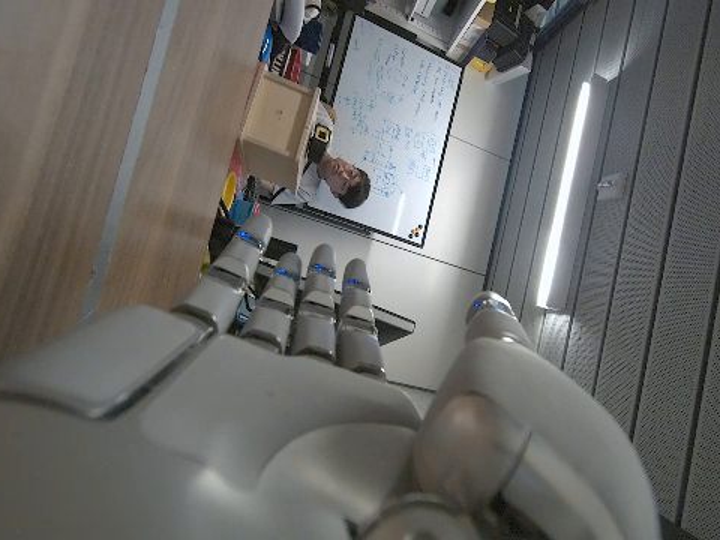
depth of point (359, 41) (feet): 6.8
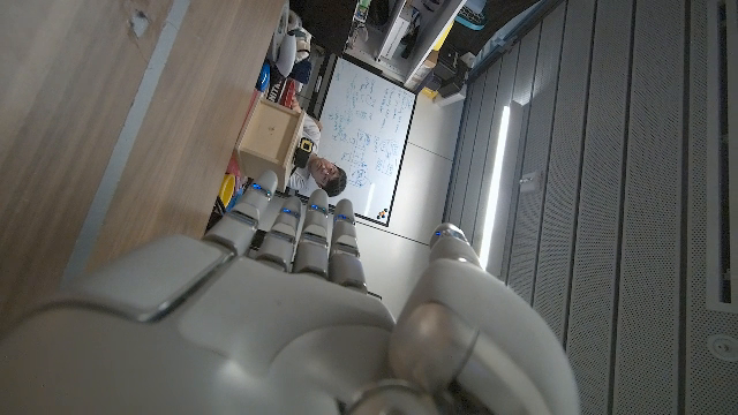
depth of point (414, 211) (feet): 8.0
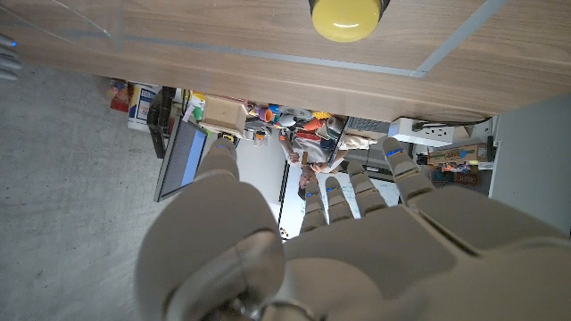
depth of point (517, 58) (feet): 0.9
